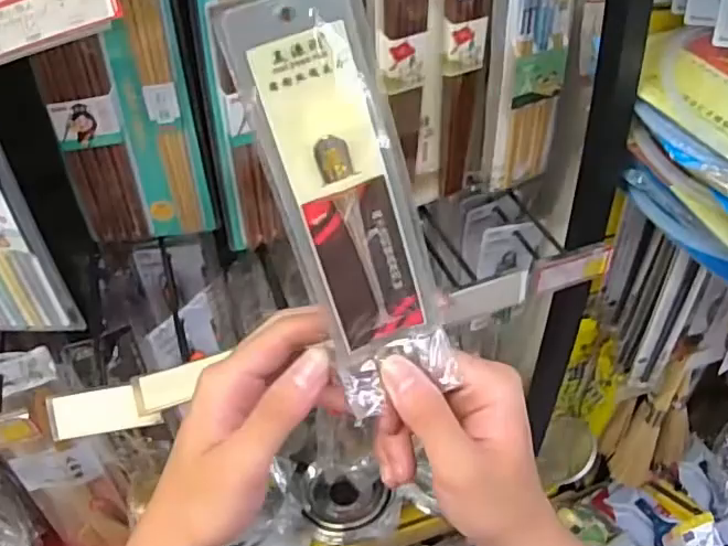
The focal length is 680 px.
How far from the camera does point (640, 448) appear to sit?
3.353 ft

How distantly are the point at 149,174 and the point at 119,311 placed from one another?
0.218 metres

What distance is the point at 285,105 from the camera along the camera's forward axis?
10.49 inches

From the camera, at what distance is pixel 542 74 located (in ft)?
1.940

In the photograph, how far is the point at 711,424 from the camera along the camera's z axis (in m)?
1.189

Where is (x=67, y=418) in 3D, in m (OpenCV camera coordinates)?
(-0.253, 0.126, 0.533)

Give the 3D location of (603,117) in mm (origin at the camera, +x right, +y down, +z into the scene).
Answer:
(218, -140, 577)

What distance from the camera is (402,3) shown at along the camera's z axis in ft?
1.631

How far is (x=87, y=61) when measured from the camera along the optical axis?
51.3cm

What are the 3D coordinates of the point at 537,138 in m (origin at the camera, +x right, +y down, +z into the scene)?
(0.176, -0.135, 0.659)

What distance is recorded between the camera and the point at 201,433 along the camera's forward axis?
302mm

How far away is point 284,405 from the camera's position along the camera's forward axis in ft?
0.955

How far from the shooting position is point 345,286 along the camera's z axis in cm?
30.4
